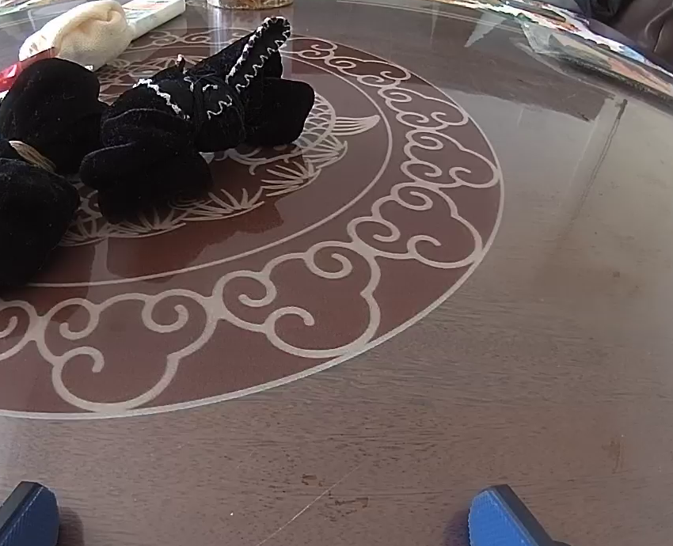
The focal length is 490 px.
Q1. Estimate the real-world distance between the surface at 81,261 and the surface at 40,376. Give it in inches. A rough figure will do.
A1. 2 inches.

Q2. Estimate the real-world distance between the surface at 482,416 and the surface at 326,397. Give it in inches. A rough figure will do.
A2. 2 inches.

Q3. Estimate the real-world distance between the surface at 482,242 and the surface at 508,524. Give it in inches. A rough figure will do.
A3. 5 inches.

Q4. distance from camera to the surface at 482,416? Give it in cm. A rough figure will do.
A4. 13 centimetres.

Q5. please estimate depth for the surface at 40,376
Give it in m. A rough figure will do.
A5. 0.12 metres.

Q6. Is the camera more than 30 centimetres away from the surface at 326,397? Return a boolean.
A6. False

